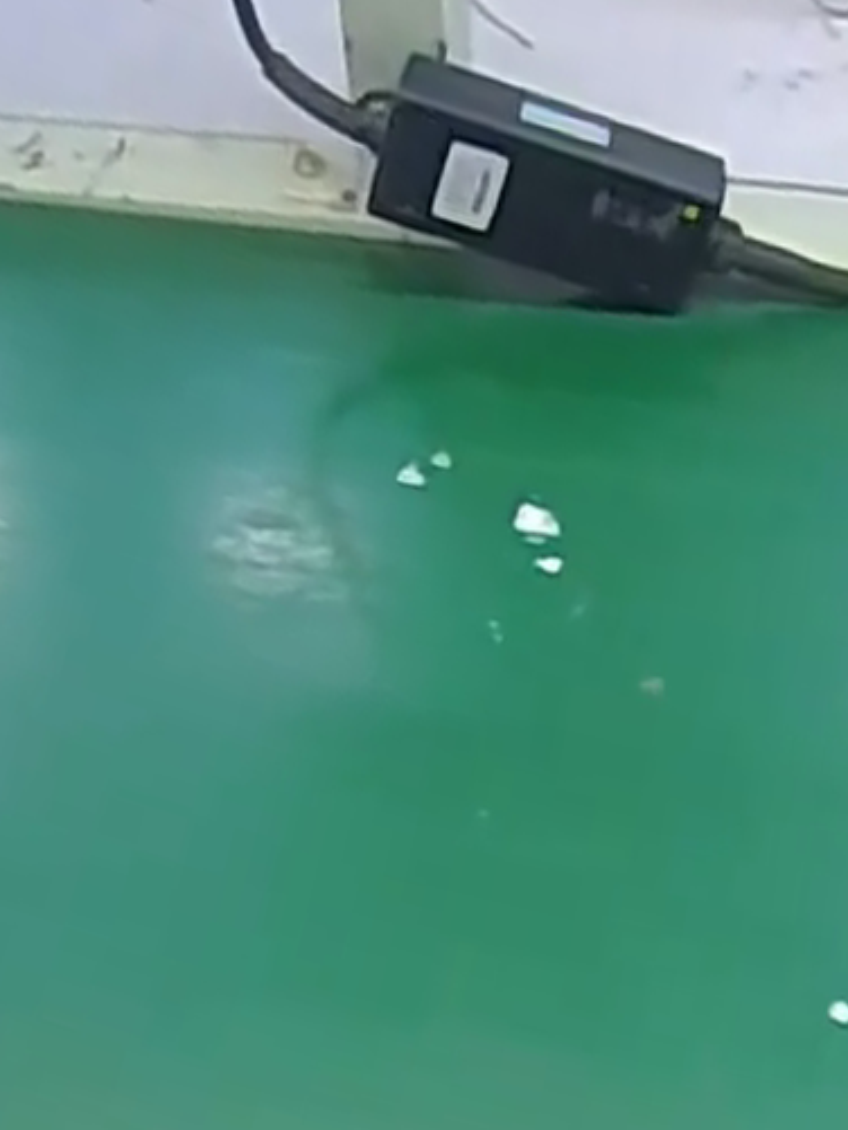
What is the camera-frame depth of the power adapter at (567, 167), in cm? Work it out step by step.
Opposite edges: (381, 136), (711, 249)
True span across the line of sight ≈ 11.9 cm
Apparent span = √((711 − 381)² + (249 − 136)²) = 349 px
Focal length ≈ 1700 px
Depth = focal length × true span ÷ apparent span = 1700 × 11.9 ÷ 349 = 58.0 cm
